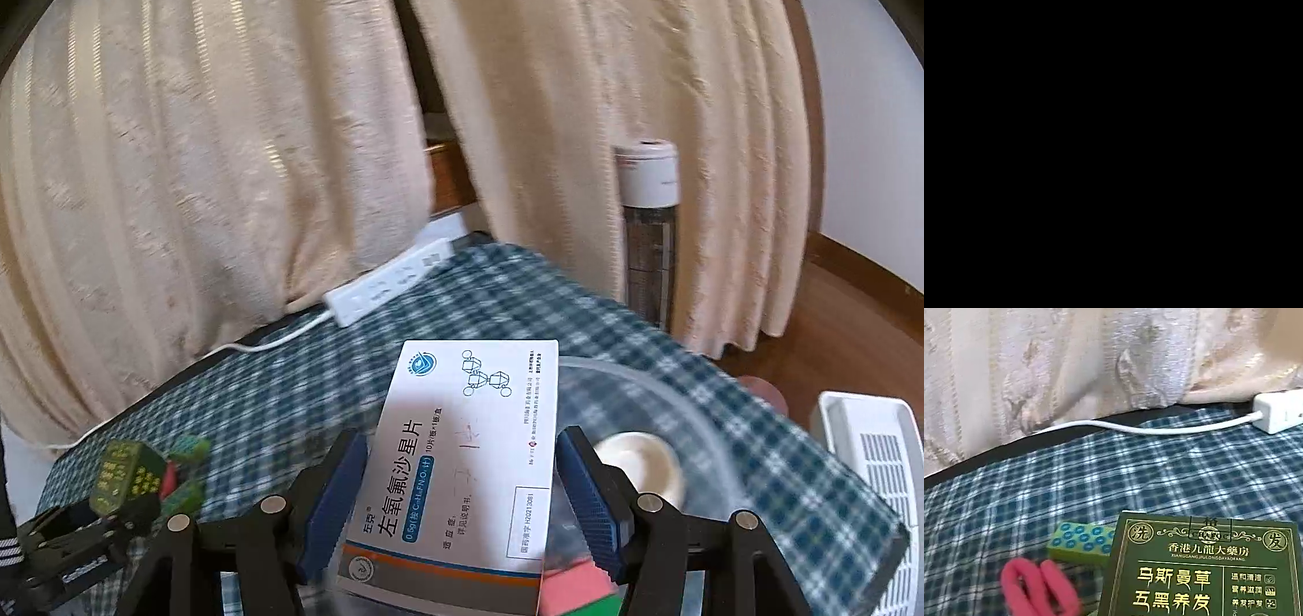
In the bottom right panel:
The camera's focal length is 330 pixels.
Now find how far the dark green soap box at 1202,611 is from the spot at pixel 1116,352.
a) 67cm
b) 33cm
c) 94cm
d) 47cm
b)
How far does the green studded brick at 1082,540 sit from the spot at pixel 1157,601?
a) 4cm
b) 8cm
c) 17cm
c)
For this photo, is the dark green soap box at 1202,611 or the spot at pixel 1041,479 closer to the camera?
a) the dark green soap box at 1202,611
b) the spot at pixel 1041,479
a)
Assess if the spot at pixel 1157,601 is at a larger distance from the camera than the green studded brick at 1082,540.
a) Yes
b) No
b)
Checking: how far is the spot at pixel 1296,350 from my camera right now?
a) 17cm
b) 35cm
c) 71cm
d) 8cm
b)
